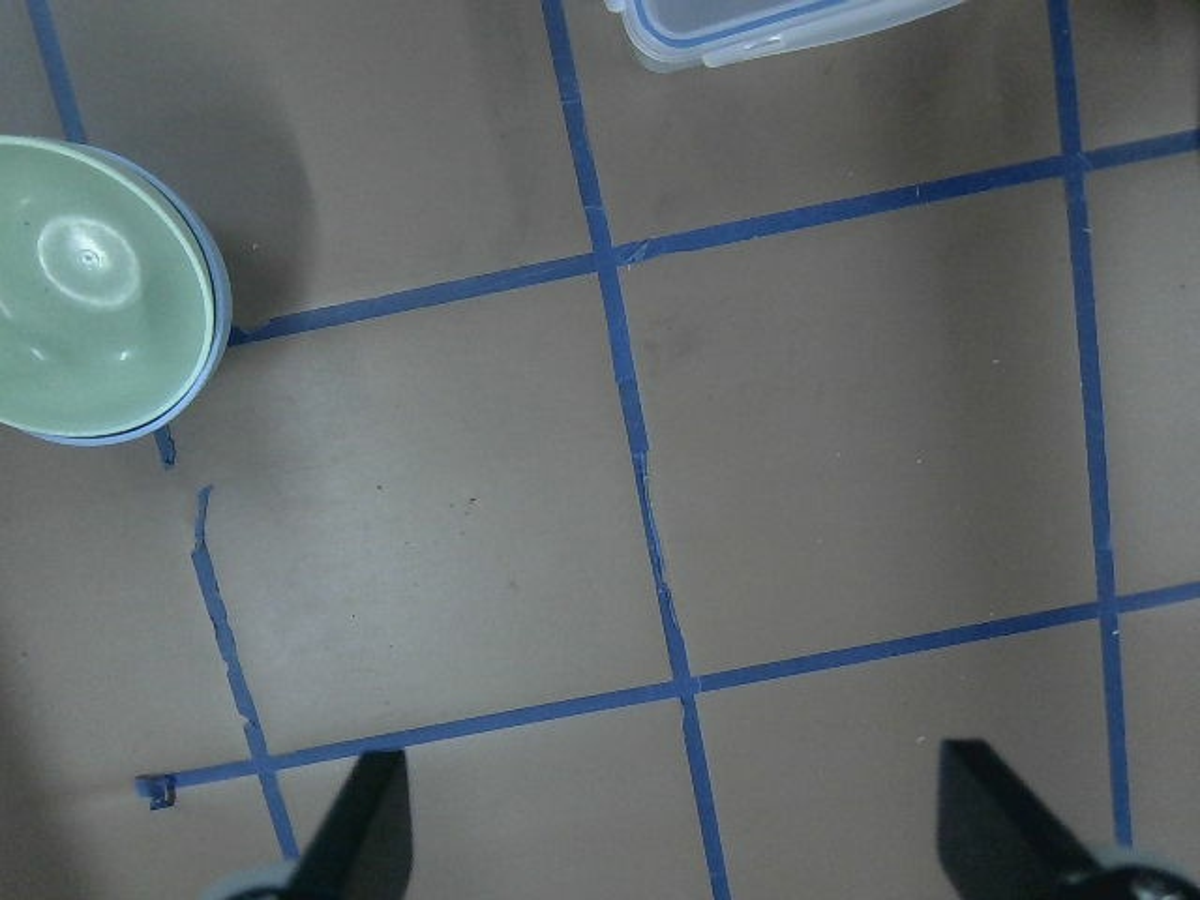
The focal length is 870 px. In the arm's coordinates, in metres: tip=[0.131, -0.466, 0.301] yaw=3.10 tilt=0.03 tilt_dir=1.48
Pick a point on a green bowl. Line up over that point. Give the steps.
Green bowl: at (105, 289)
Spot straight below the gripper: (628, 475)
Offset right in the picture ≈ -0.257 m
Offset up in the picture ≈ 0.103 m
Picture right, in the arm's axes = (cos(yaw), sin(yaw)) = (cos(3.10), sin(3.10)) = (-0.999, 0.042)
Picture up, in the arm's axes = (-sin(yaw), cos(yaw)) = (-0.042, -0.999)
Move = offset right × picture right + offset up × picture up = -0.257 × (-0.999, 0.042) + 0.103 × (-0.042, -0.999) = (0.252, -0.114) m
New position = tip + move = (0.131, -0.466) + (0.252, -0.114) = (0.383, -0.580) m
Distance to move = √(0.252² + (-0.114)²) = 0.277 m
Lined up before moving (within 0.02 m)? 0.277 ≥ 0.02, so no
